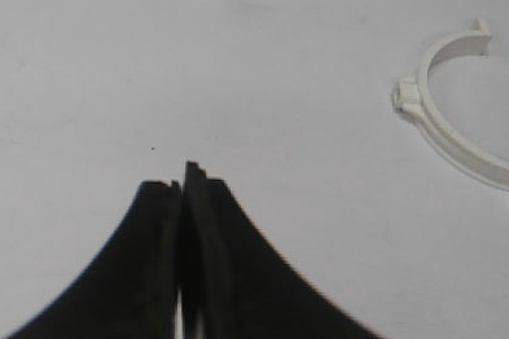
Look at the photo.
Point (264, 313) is 26.1 centimeters above the work surface.
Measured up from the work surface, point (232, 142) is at 0.0 centimeters.
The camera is 33.5 centimeters above the work surface.
